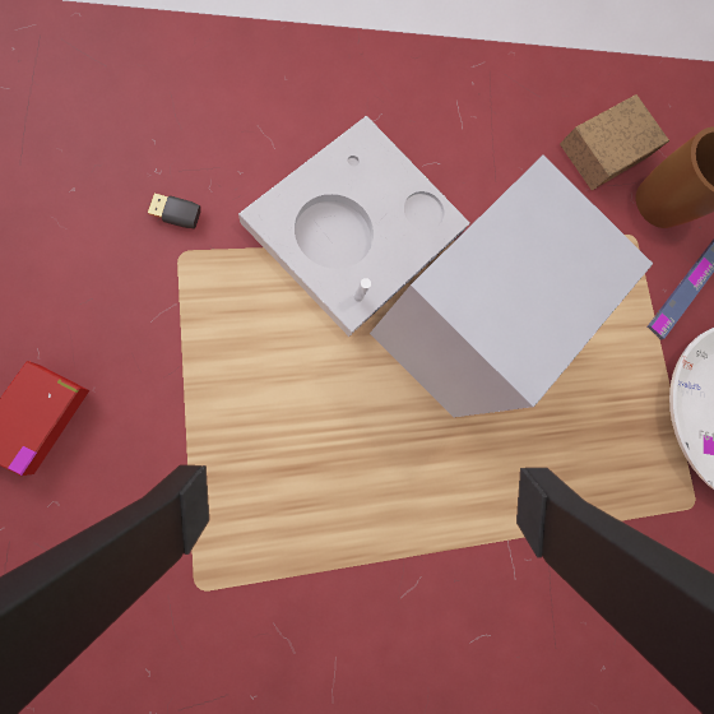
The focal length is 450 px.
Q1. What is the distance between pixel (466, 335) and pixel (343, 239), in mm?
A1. 136 mm.

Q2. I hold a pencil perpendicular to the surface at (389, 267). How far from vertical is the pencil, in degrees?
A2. 0°.

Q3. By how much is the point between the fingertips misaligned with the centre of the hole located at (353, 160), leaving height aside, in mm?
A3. 206 mm.

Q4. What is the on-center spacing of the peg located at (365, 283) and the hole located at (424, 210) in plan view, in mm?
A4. 79 mm.

